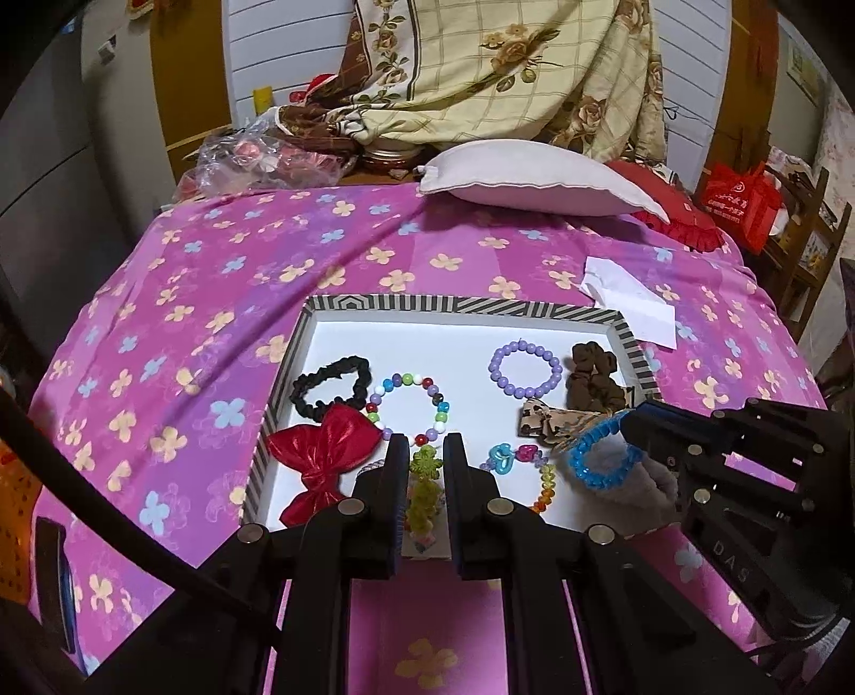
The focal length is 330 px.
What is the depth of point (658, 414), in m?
0.14
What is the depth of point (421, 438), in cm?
24.9
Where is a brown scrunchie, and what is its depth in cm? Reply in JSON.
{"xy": [592, 392], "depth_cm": 26.3}
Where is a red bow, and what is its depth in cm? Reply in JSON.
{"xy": [331, 449], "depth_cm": 22.5}
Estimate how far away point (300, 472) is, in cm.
23.2
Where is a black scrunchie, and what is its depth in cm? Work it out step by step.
Location: (346, 365)
Edges: (293, 403), (371, 377)
Apparent size = sqrt((371 - 293)**2 + (403 - 377)**2) = 82 px
True size ~ 7.1 cm
Depth = focal length * true size / apparent size = 330 * 7.1 / 82 = 28.6 cm
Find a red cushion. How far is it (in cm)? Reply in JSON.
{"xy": [693, 228], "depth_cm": 50.2}
